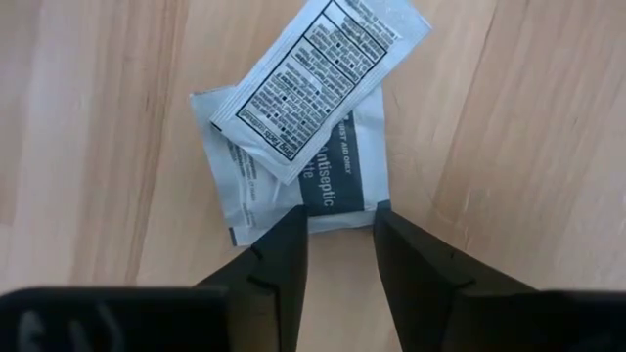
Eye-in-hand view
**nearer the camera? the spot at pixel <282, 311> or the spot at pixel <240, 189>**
The spot at pixel <282, 311> is nearer.

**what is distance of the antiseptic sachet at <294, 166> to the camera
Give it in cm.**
10.1cm, roughly.

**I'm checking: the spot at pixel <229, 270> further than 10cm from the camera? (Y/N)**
N

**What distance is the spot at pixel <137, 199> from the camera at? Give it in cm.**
Estimated at 10.3cm.

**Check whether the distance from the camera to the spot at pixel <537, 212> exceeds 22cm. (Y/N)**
N

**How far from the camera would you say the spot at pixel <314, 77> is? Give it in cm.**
9.7cm from the camera.

